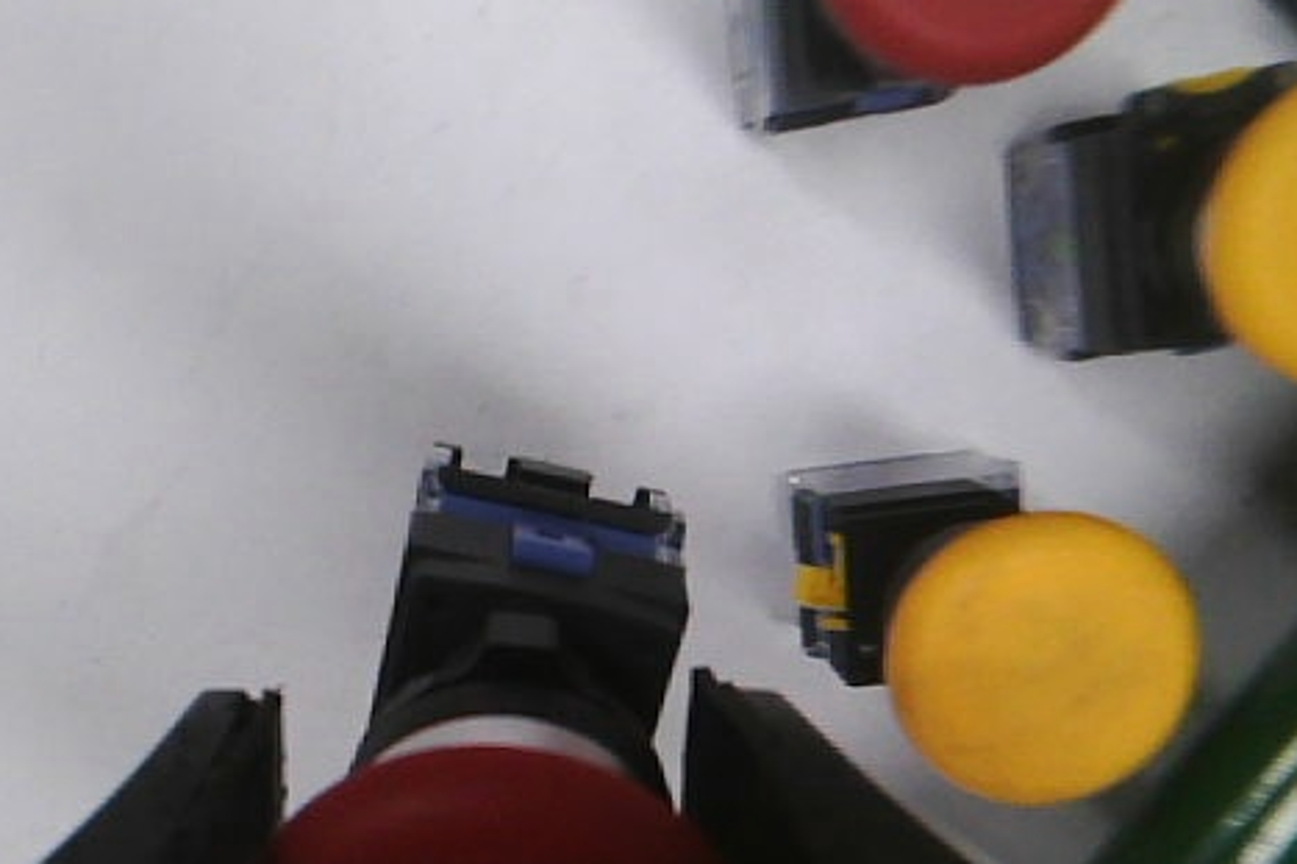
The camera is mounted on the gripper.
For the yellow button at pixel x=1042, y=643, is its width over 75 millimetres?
nope
